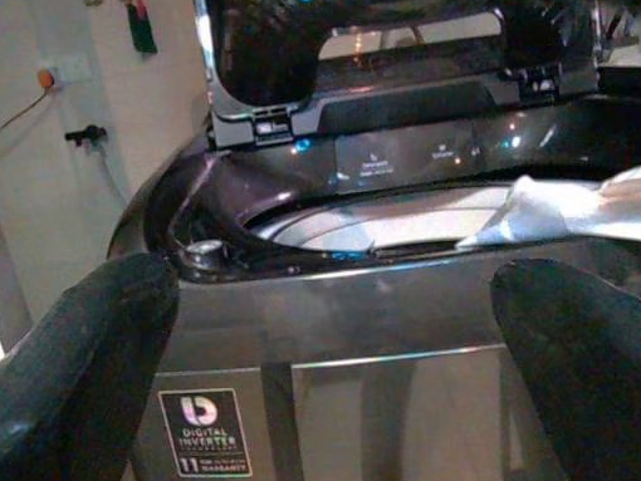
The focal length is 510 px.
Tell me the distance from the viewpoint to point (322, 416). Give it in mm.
Close to 305 mm.
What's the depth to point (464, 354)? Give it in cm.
Estimated at 29.3 cm.
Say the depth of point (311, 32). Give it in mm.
Estimated at 595 mm.
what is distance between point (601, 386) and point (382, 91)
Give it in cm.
Around 61.0 cm.
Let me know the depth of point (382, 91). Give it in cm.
Depth: 64.4 cm.
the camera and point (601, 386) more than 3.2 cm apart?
Yep
